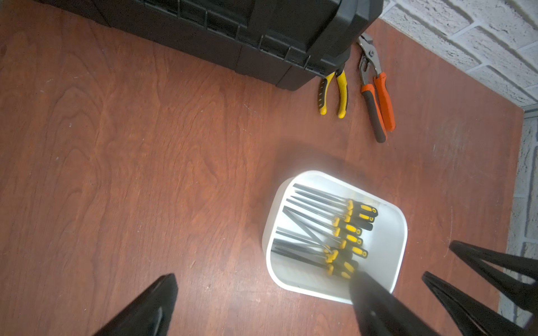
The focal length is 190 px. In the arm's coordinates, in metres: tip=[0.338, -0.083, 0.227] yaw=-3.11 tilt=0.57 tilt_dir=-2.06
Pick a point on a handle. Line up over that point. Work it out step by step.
Handle: pixel (385, 103)
Spot straight below the gripper: (223, 209)
Offset right in the image ~ 0.320 m
Offset up in the image ~ 0.187 m
Image right, in the arm's axes = (cos(yaw), sin(yaw)) = (cos(-3.11), sin(-3.11)) = (-1.000, -0.032)
Image up, in the arm's axes = (-sin(yaw), cos(yaw)) = (0.032, -1.000)
Move = offset right * image right + offset up * image up = 0.320 * (-1.000, -0.032) + 0.187 * (0.032, -1.000) = (-0.314, -0.197) m
New position = tip + move = (0.338, -0.083) + (-0.314, -0.197) = (0.024, -0.280) m
Length of the move = sqrt((-0.314)**2 + (-0.197)**2) = 0.371 m
Lined up already (within 0.02 m)? 0.371 >= 0.02, so no
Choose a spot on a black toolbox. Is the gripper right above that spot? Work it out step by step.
Black toolbox: pixel (284, 42)
Spot straight below the gripper: (223, 209)
Offset right in the image ~ 0.056 m
Offset up in the image ~ 0.188 m
Image right, in the arm's axes = (cos(yaw), sin(yaw)) = (cos(-3.11), sin(-3.11)) = (-1.000, -0.032)
Image up, in the arm's axes = (-sin(yaw), cos(yaw)) = (0.032, -1.000)
Move = offset right * image right + offset up * image up = 0.056 * (-1.000, -0.032) + 0.188 * (0.032, -1.000) = (-0.050, -0.190) m
New position = tip + move = (0.338, -0.083) + (-0.050, -0.190) = (0.288, -0.273) m
Length of the move = sqrt((-0.050)**2 + (-0.190)**2) = 0.196 m
Lined up (within 0.02 m)? 0.196 >= 0.02, so no
